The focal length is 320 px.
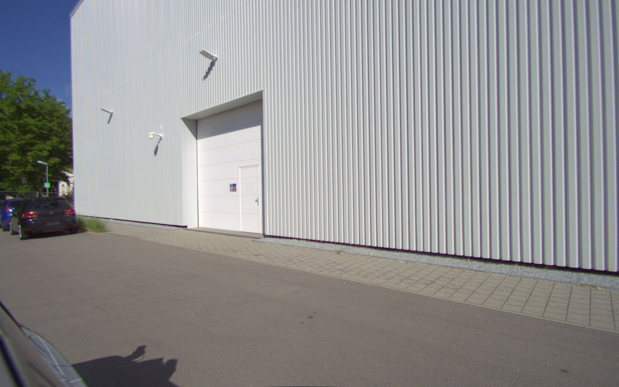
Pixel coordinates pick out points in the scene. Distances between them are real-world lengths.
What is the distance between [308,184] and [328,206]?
0.82 m

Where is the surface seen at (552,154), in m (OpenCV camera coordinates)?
(3.87, -0.58, 5.03)

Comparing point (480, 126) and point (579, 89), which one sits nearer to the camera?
point (579, 89)

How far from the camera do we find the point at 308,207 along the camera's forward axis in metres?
8.40

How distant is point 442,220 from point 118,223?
52.3ft

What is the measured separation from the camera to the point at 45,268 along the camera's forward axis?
689 centimetres

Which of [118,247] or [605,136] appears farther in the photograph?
[118,247]

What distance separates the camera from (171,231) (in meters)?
12.5

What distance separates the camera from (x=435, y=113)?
620cm

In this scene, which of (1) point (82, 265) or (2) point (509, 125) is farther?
(1) point (82, 265)

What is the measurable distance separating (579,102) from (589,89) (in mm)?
199

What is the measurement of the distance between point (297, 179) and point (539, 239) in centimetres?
541

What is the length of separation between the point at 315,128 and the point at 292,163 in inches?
45.1

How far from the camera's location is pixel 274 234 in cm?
926

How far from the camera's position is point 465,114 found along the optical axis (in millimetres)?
5864

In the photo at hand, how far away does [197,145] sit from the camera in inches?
525

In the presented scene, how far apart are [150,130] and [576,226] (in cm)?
1533

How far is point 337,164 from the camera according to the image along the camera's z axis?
779 cm

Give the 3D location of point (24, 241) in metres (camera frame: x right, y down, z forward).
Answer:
(-9.90, 1.69, 11.35)

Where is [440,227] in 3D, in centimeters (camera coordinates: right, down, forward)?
(261, 66, 617)

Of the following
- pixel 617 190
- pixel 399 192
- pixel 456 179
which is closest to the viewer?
pixel 617 190

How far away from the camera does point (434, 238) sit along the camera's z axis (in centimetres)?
629

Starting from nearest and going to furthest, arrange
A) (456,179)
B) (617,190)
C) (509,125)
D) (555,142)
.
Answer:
(617,190), (555,142), (509,125), (456,179)
